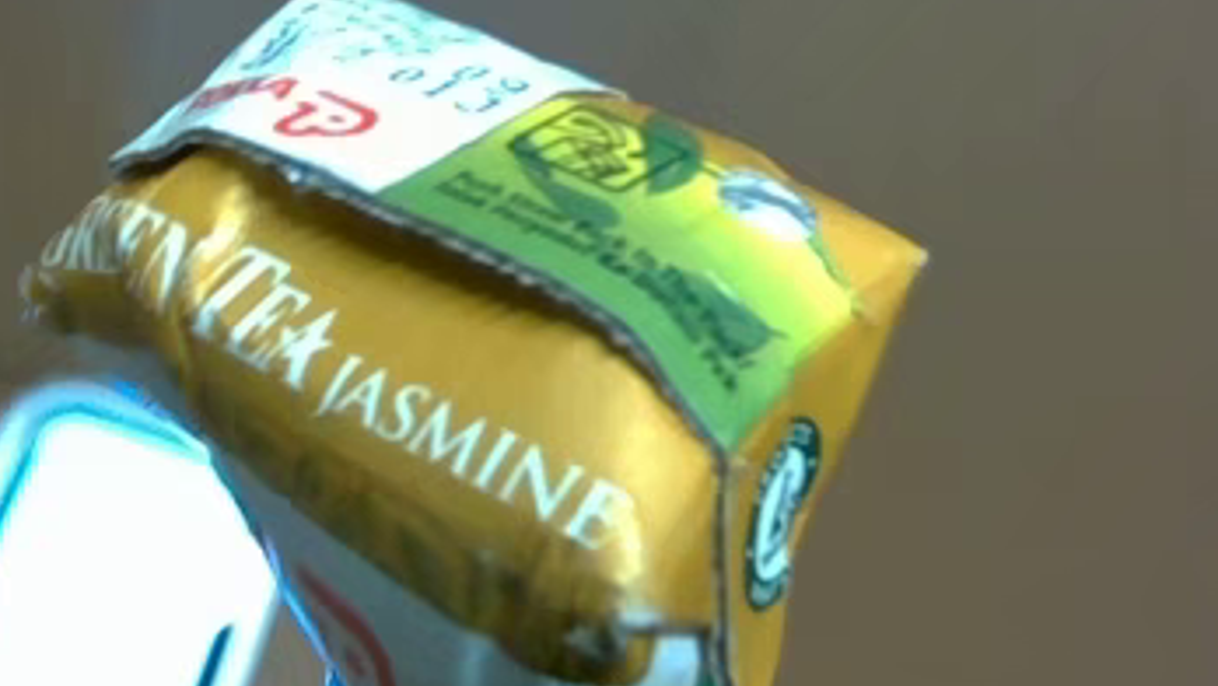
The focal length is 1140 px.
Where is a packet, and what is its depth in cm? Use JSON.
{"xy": [502, 316], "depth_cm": 6.5}
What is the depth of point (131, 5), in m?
0.327
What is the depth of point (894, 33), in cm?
28.9
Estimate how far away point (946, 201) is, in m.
0.316
